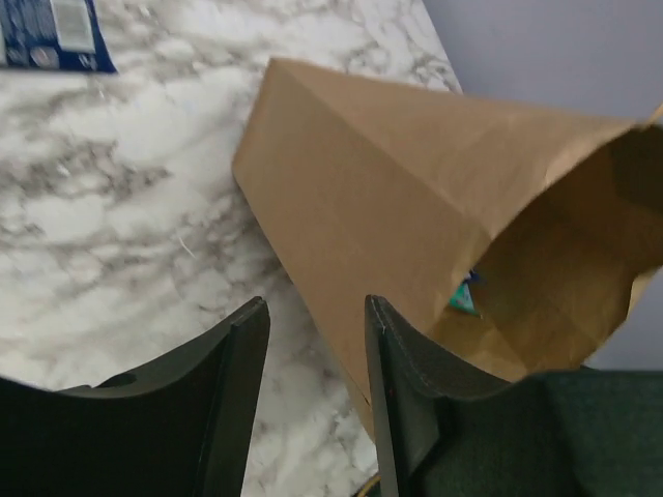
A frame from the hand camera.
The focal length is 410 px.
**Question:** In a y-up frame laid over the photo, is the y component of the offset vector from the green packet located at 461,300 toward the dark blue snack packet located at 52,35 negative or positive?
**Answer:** positive

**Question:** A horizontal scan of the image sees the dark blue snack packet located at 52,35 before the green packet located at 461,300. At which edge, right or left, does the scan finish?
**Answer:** right

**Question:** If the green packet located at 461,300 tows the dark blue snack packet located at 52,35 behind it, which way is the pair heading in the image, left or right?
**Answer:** right

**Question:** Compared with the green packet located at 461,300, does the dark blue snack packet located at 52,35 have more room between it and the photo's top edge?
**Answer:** no

